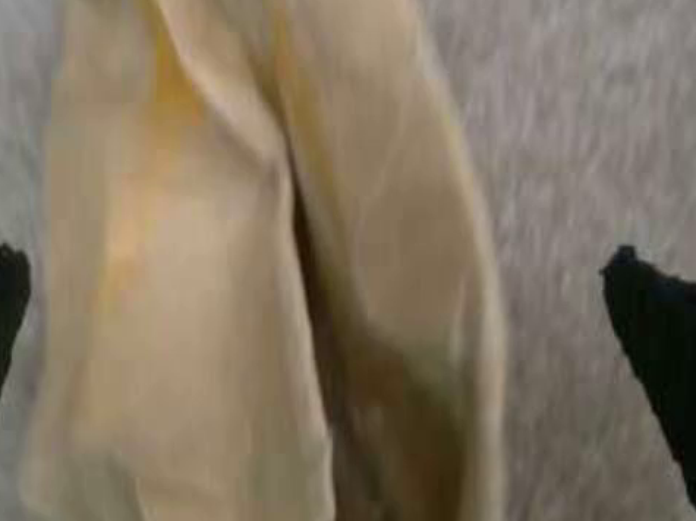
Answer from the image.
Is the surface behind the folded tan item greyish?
Yes, it's greyish.
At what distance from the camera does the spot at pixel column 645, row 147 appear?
17.6 cm
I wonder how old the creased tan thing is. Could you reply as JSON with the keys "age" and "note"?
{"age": null, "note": "The photo can't show how old it is."}
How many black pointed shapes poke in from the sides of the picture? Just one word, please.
Two
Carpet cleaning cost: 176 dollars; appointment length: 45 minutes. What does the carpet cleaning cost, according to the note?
The carpet cleaning costs 176 dollars.
